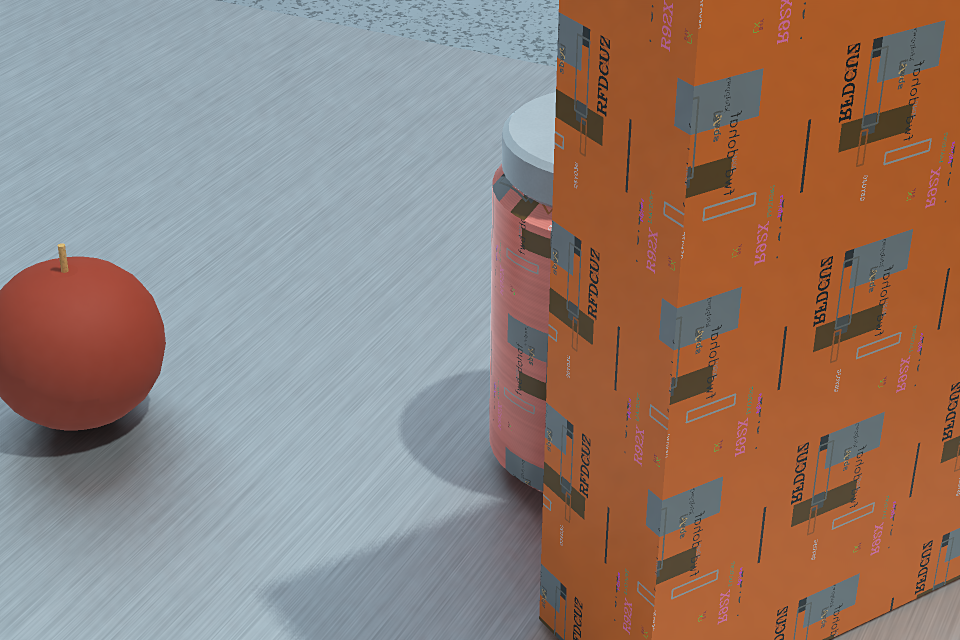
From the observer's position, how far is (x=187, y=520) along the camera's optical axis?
57.1 cm

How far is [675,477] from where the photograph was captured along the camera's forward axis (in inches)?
17.60

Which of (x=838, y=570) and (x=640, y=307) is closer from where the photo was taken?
(x=640, y=307)

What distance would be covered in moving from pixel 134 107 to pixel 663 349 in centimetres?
49.1

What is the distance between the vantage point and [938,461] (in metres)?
0.51

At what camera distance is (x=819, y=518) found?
1.609 ft

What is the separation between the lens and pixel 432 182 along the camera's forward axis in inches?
30.94

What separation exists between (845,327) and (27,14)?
25.06 inches

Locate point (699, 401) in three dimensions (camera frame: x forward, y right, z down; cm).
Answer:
(43.9, 5.6, 2.1)

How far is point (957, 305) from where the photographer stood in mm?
481

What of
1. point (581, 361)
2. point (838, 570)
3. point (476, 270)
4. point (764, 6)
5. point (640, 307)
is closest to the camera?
point (764, 6)

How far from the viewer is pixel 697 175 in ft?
1.32

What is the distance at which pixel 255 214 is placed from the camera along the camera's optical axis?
0.76m

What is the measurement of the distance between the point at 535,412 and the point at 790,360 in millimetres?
129

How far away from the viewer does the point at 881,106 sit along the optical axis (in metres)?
0.43

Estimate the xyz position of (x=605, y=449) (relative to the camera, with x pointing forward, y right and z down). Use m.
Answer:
(0.466, 0.034, 0.035)

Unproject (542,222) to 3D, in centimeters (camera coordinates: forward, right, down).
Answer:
(52.7, 1.9, -3.0)

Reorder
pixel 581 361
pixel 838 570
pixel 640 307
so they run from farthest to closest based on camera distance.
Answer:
1. pixel 838 570
2. pixel 581 361
3. pixel 640 307

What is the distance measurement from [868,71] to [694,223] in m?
0.06

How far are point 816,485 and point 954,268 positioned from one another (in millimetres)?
71

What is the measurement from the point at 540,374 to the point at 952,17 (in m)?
0.18

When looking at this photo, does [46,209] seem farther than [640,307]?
Yes

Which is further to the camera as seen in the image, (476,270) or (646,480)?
(476,270)
